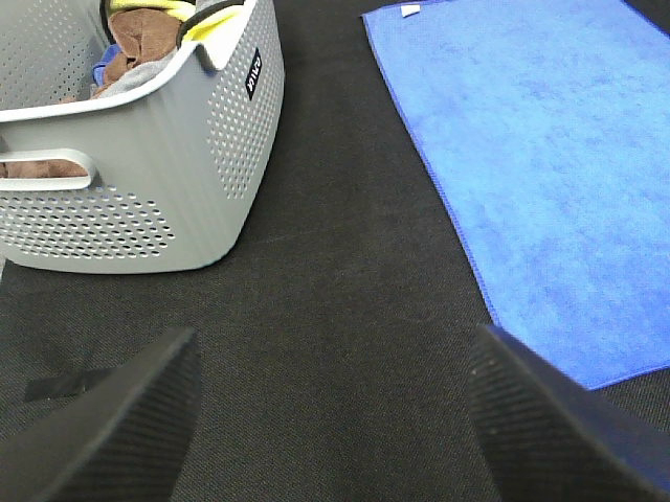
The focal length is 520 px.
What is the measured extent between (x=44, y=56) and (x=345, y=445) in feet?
1.64

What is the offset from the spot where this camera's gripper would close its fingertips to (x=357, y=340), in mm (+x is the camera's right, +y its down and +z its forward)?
(19, 56, 280)

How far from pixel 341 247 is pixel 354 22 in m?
0.39

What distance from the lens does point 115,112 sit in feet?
1.08

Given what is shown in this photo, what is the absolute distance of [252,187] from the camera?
1.633ft

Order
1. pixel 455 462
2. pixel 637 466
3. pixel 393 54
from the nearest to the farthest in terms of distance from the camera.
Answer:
pixel 637 466 < pixel 455 462 < pixel 393 54

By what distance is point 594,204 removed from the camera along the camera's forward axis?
46.1cm

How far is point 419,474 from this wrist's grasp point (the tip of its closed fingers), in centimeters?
25.5

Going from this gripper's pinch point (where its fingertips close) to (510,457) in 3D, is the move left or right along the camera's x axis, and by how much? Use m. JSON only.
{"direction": "right", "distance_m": 0.034}

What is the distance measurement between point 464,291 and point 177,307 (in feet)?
0.79

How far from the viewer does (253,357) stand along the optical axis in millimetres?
402

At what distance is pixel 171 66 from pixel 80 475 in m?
0.32

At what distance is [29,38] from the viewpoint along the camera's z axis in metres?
0.54

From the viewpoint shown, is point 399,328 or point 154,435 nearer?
point 154,435

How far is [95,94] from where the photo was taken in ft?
1.79

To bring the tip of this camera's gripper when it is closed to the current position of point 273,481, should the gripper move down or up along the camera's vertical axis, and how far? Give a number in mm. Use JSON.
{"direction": "down", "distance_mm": 135}

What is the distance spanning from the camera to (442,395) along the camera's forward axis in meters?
0.37

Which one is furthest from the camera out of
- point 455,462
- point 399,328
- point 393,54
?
point 393,54

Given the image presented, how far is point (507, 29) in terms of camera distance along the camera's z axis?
0.65m

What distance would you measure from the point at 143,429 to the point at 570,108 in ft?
1.83

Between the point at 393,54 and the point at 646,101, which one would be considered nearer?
the point at 646,101

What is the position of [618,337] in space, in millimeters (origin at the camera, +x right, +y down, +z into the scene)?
(208, 80, 380)

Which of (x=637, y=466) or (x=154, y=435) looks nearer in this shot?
(x=637, y=466)

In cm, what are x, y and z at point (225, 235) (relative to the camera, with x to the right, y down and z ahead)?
(-9.4, 0.7, 45.1)

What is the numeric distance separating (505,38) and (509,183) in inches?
9.76

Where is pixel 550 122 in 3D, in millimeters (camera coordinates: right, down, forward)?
(222, -108, 533)

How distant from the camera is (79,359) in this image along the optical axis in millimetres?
418
